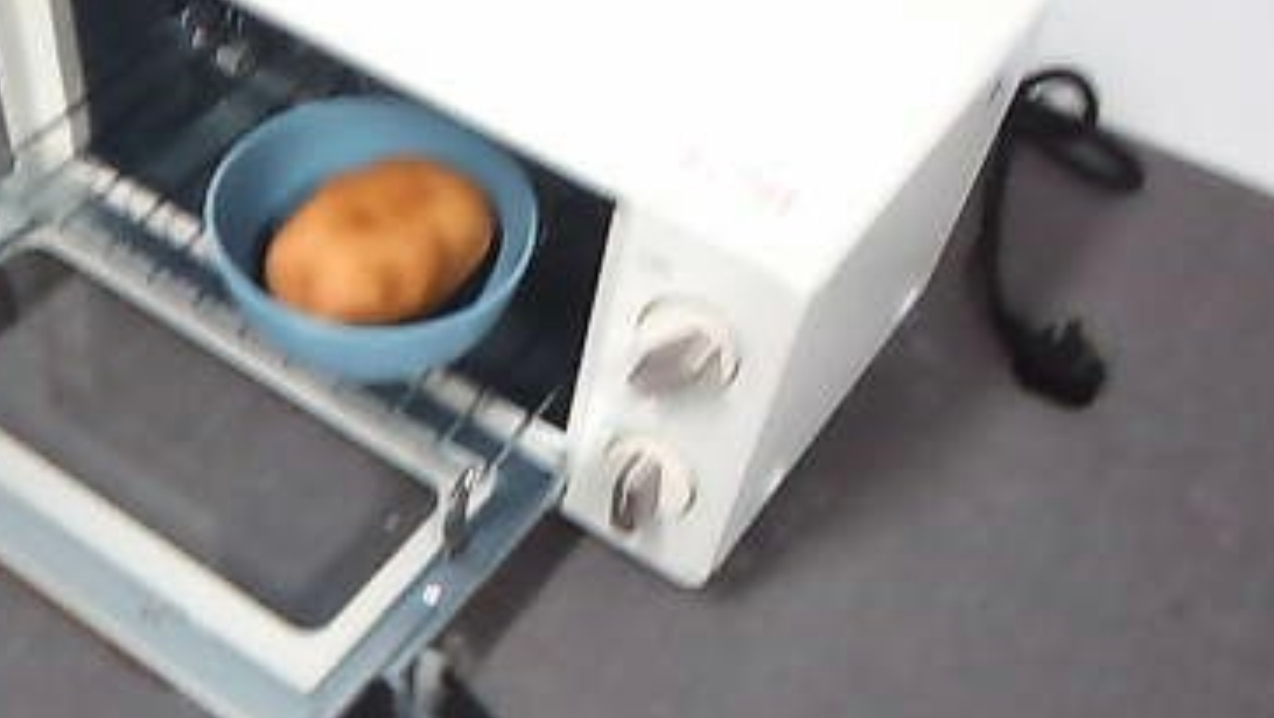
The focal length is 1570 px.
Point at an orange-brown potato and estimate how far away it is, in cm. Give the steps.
Pixel: (379, 239)
Opposite edges: (271, 241), (495, 241)
Size in the image = 495 - 271 = 224 px
Real size ≈ 8.3 cm
Distance from the camera = focal length * real size / size in the image = 1570 * 8.3 / 224 = 58.2 cm
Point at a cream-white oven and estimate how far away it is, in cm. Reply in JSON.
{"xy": [505, 99], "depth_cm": 50.9}
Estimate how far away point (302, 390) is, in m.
0.657
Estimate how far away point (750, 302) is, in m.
0.489
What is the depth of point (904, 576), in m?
0.657
